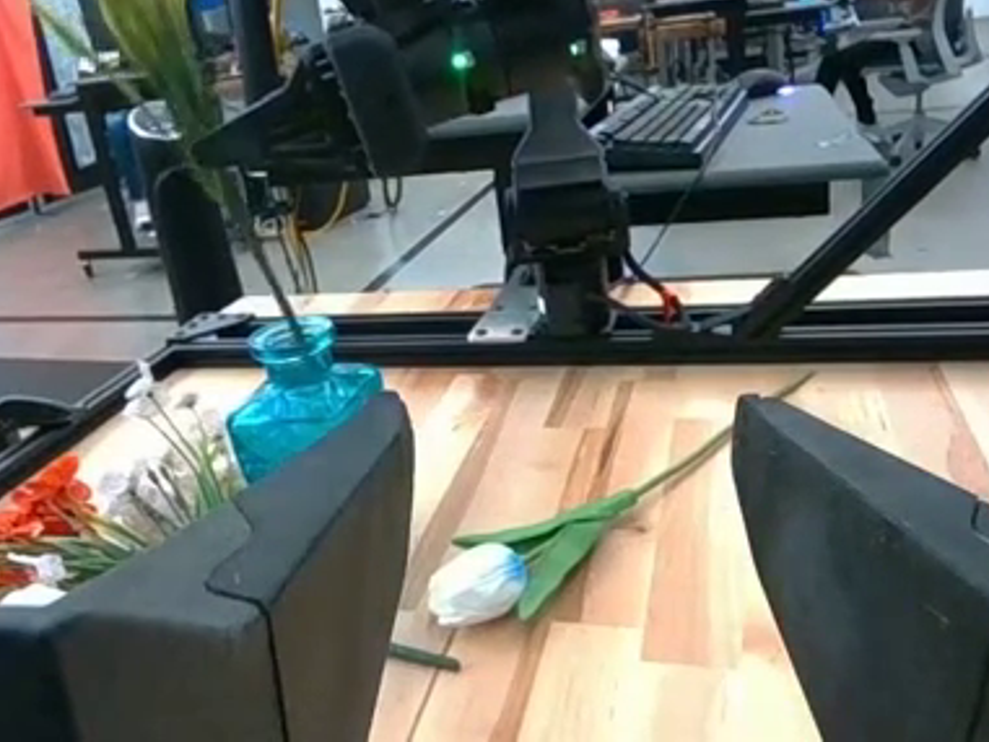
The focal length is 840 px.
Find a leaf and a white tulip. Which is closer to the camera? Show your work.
Leaf: at (577, 538), depth ≈ 44.2 cm
White tulip: at (478, 582), depth ≈ 39.2 cm
Comparison: 39.2 < 44.2
Answer: white tulip
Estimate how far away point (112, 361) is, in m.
3.036
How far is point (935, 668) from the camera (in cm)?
6.5
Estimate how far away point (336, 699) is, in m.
0.074
